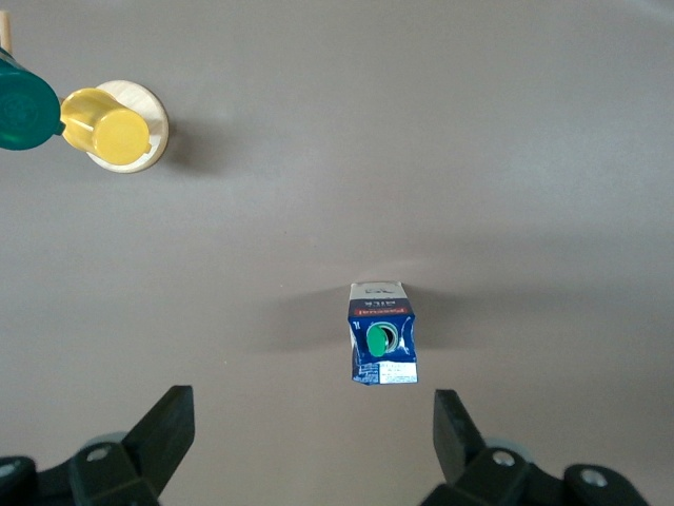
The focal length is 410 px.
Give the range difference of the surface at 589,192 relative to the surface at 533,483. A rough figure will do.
Depth difference is 491 millimetres.
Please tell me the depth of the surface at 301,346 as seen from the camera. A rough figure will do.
Approximately 639 millimetres.
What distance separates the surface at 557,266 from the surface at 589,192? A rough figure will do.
Close to 116 millimetres.
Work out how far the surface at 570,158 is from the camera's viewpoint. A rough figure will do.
About 585 millimetres from the camera.
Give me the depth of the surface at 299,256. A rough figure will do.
Estimated at 619 millimetres.
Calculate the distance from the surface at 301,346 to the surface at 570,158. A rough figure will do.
Around 486 millimetres, point to point.
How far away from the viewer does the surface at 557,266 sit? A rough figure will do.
Looks like 608 millimetres.
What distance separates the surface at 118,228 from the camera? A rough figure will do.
Depth: 622 millimetres.
